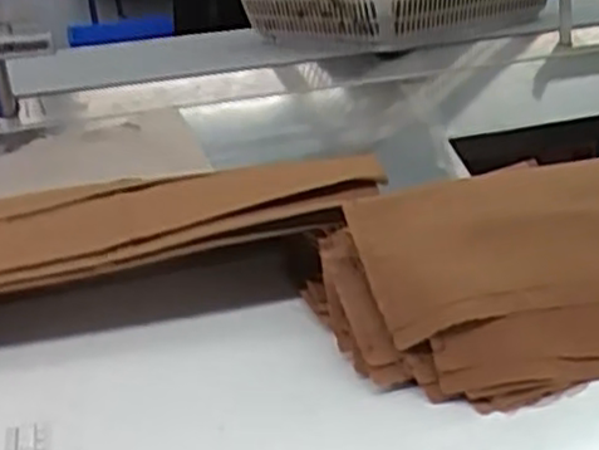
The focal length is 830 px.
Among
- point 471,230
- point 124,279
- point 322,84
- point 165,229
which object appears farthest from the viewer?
point 322,84

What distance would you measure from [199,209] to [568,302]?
251 millimetres

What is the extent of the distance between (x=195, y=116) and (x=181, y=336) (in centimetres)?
48.6

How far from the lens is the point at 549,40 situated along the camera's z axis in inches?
44.10

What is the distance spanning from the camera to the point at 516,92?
3.347 feet

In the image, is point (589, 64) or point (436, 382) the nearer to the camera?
point (436, 382)

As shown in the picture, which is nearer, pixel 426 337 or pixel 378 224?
pixel 426 337

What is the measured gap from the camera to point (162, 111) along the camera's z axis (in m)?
0.965

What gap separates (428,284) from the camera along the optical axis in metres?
0.463

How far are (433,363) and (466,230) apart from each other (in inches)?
3.37

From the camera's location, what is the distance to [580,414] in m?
0.424

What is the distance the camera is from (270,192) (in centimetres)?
57.6

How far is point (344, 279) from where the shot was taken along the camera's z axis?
0.508 metres

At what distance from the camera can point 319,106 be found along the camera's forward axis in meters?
1.007

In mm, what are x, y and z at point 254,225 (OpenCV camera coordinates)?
(-30, 1, 566)

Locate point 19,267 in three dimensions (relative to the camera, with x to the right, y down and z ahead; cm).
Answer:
(-17.8, 2.7, 55.3)

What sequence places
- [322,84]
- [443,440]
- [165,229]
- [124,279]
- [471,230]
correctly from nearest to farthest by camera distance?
1. [443,440]
2. [471,230]
3. [165,229]
4. [124,279]
5. [322,84]

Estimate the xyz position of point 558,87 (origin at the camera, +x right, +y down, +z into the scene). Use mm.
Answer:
(329, -176, 1043)

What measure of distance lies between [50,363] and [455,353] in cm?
25.4

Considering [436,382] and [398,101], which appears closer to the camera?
[436,382]

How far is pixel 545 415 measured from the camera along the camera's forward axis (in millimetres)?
424

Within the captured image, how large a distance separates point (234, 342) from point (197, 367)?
0.027 meters

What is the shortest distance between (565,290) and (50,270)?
0.323 metres
